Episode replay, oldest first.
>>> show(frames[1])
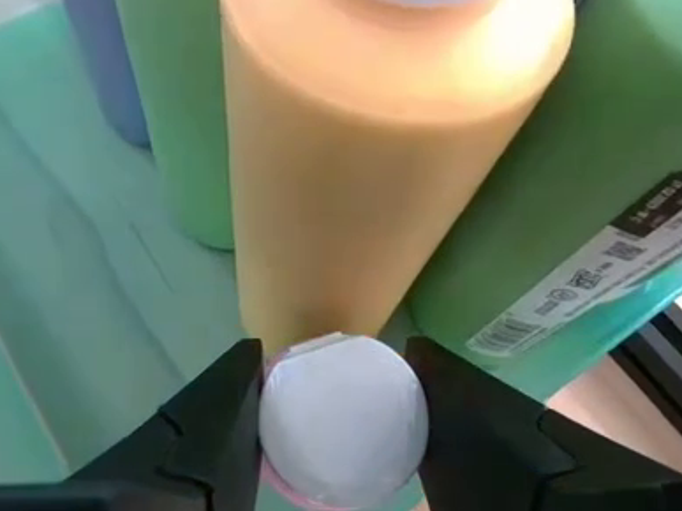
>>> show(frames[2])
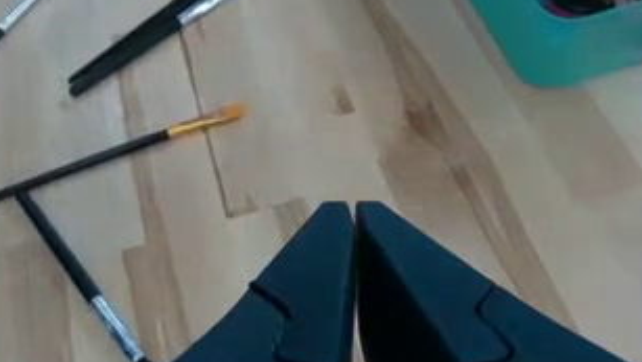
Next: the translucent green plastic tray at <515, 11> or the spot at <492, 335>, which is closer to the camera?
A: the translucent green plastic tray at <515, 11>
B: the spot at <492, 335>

B: the spot at <492, 335>

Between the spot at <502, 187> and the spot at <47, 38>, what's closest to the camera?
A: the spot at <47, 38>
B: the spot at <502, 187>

B: the spot at <502, 187>

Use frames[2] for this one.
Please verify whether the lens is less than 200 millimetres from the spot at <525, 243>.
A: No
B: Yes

A: No

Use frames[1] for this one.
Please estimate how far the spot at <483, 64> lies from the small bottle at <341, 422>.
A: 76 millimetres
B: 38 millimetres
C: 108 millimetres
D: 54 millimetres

D: 54 millimetres

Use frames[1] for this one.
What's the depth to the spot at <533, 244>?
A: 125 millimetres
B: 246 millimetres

A: 125 millimetres

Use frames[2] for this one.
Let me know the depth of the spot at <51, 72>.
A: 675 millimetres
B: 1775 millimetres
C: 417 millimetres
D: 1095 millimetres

C: 417 millimetres

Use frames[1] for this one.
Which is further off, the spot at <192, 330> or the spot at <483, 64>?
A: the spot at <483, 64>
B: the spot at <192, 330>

B: the spot at <192, 330>

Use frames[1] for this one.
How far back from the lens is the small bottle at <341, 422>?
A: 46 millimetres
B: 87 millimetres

B: 87 millimetres

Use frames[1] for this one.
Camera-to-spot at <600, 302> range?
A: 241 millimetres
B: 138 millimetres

B: 138 millimetres

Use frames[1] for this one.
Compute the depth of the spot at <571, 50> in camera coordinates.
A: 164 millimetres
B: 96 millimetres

B: 96 millimetres

